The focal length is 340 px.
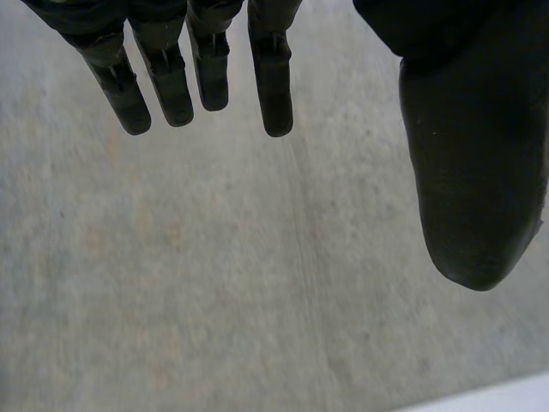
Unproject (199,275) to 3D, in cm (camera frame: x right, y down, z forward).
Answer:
(-14.4, 12.7, 63.9)

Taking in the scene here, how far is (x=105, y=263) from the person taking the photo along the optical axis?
0.615 m

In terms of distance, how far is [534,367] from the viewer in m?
0.726

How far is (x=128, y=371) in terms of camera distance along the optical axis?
0.592 meters

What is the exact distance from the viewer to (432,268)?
723mm

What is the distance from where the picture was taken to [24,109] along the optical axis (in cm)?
63.4

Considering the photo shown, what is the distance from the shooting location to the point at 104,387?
58.1 centimetres

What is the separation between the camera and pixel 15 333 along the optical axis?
573 mm

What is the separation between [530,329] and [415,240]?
12.95 inches

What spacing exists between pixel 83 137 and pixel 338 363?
26.01 inches

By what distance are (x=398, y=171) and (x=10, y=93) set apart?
2.610ft

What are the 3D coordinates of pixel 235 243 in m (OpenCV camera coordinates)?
(-0.078, 0.068, 0.661)

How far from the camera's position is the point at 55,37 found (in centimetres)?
66.3

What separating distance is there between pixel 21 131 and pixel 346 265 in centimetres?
67.8

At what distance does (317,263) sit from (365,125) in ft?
1.063

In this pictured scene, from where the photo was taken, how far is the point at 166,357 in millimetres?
606

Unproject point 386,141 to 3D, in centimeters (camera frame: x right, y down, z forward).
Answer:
(24.9, -15.1, 75.2)

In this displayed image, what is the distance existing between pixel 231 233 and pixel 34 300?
0.363m
